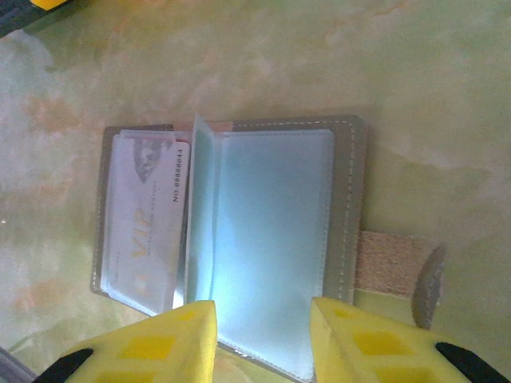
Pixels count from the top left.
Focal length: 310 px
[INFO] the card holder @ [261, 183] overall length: 9 centimetres.
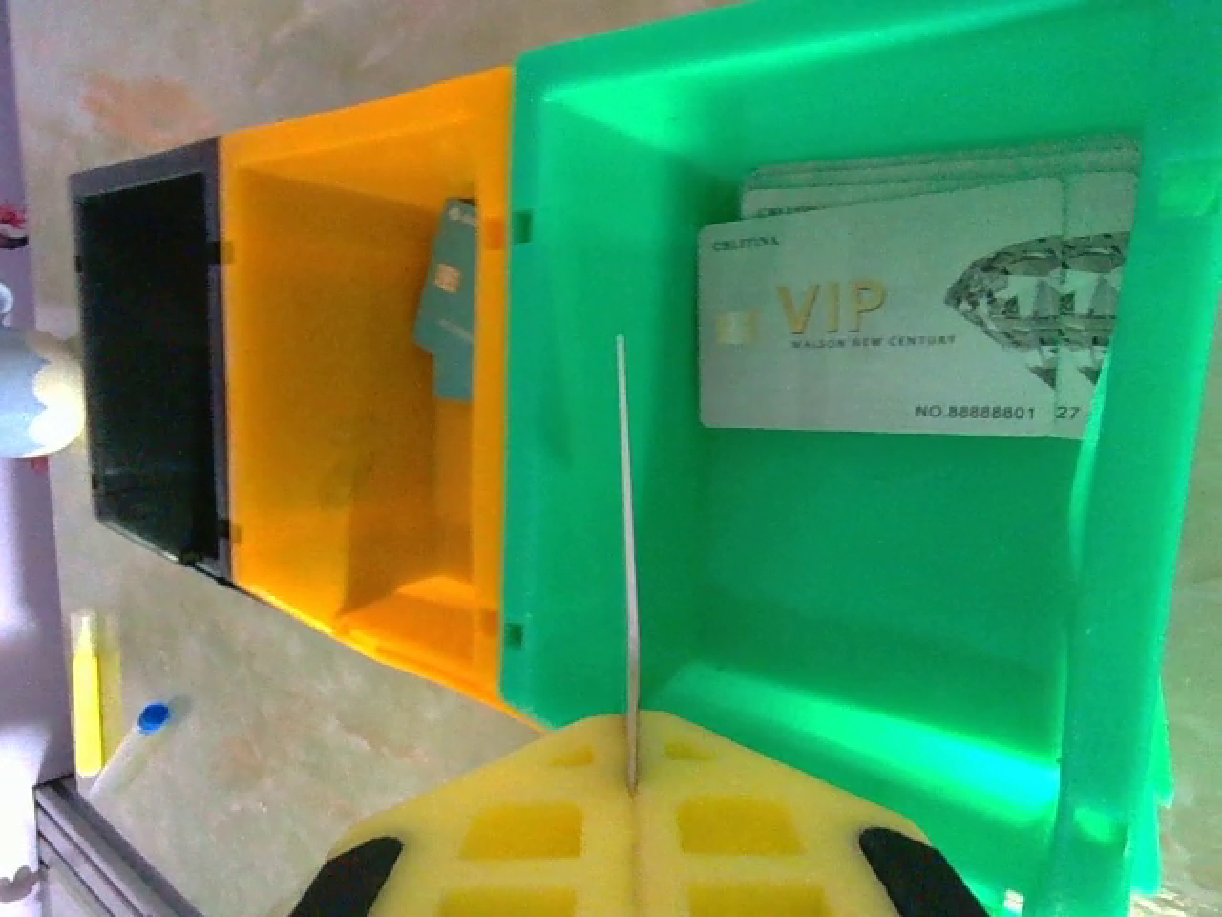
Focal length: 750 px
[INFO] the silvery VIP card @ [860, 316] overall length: 8 centimetres.
